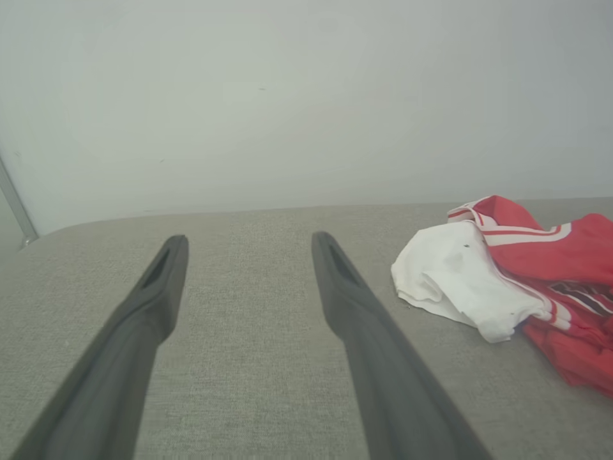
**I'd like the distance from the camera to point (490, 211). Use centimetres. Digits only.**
34.3

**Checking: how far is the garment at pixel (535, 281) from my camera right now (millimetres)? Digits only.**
271

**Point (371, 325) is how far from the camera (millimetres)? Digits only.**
73

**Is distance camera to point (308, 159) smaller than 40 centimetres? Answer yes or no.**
No

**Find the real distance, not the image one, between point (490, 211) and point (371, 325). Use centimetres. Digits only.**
32.4

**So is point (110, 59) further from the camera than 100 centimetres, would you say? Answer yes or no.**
No

